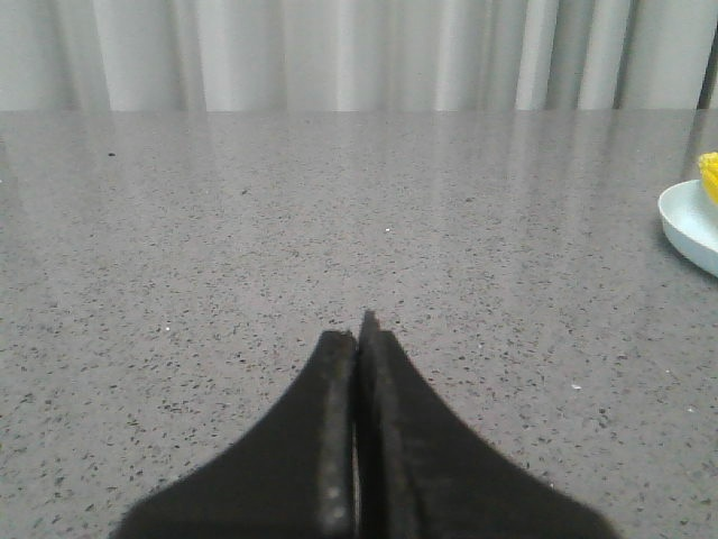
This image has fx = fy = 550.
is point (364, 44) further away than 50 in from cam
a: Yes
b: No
b: No

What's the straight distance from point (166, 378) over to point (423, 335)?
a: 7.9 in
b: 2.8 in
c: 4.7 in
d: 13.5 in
c: 4.7 in

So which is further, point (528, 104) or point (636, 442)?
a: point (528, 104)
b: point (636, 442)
a: point (528, 104)

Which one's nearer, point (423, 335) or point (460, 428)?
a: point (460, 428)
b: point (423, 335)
a: point (460, 428)

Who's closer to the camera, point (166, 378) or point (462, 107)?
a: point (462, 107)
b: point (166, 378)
b: point (166, 378)

